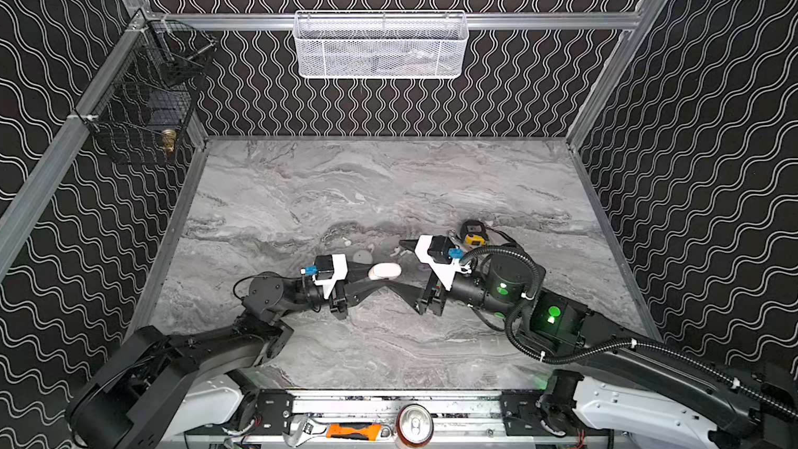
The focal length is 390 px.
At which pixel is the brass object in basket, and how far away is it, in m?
(167, 133), 0.838 m
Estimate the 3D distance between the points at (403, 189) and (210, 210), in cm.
53.2
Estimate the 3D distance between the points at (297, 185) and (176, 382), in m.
0.713
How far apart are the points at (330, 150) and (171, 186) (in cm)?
46.3
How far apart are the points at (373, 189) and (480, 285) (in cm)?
55.6
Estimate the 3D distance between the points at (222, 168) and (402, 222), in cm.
55.6
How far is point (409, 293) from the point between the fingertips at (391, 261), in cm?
7.5
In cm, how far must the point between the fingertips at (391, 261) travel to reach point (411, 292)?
7.7
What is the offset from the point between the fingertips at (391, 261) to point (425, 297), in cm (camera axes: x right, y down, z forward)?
4.5, 3.7, -7.7
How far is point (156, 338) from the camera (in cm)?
47.1
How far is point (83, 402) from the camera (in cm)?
43.1
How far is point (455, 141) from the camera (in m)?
1.238
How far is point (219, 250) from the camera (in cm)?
98.4
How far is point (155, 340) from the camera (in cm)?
46.8
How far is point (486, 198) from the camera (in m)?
1.092
